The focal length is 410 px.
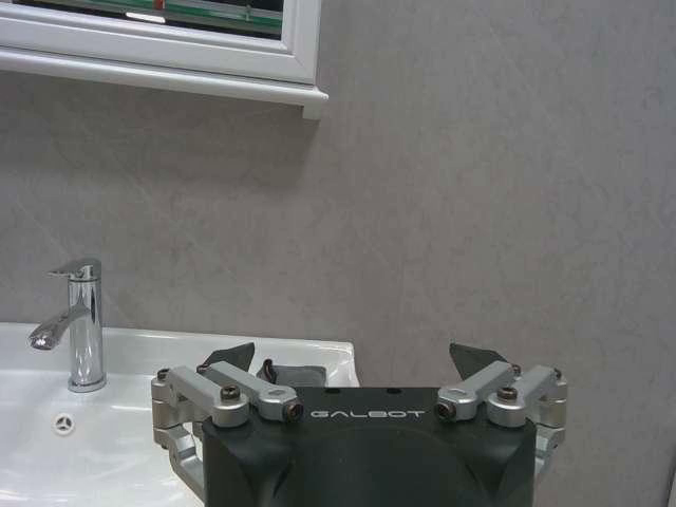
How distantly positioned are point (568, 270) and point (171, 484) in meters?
0.725

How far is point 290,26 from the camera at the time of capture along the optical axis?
0.524m

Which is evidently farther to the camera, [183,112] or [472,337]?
[472,337]

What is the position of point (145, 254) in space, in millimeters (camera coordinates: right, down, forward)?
(-300, -4, 647)

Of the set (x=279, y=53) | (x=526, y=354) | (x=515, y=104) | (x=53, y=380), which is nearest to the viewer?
(x=279, y=53)

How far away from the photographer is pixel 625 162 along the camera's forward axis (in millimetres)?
712

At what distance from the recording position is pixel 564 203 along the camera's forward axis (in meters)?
0.712

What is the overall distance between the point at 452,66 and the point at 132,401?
2.329 ft

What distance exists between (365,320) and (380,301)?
42 millimetres

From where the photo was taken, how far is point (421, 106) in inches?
26.06

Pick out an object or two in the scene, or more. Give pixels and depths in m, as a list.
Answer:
- towel [297,375]: 0.601 m

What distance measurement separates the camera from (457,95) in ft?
2.183

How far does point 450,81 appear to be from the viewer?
66.0 cm

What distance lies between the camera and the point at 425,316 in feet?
2.356

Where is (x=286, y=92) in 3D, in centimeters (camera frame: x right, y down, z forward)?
(-6.1, -21.6, 53.3)

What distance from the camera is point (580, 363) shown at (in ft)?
2.504

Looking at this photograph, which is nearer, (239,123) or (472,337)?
(239,123)

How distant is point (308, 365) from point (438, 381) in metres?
0.253
